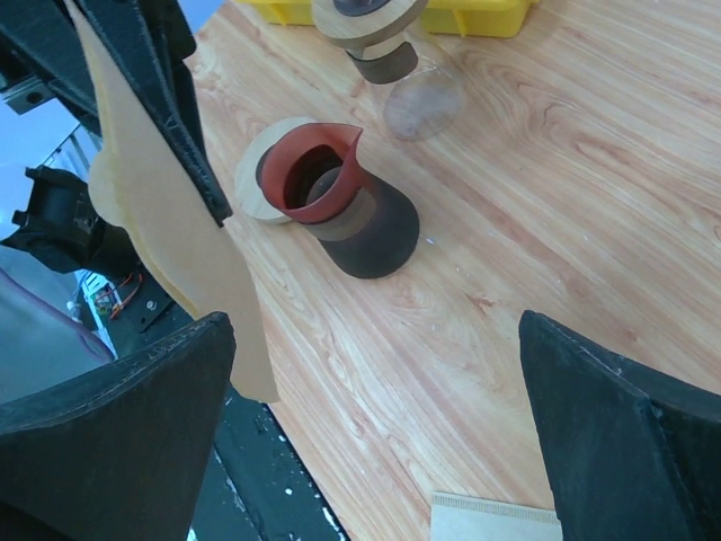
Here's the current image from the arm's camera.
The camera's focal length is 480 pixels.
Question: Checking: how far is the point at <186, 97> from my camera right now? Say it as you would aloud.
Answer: eight inches

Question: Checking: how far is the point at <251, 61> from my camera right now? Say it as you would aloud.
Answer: twenty-five inches

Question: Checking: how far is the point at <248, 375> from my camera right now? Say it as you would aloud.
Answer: seven inches

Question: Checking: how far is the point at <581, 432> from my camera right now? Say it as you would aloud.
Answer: four inches

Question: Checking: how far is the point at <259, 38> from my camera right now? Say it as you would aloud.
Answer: twenty-five inches

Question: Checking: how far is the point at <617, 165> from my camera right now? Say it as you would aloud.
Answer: fifteen inches

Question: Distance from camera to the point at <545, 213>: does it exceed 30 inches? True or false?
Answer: false

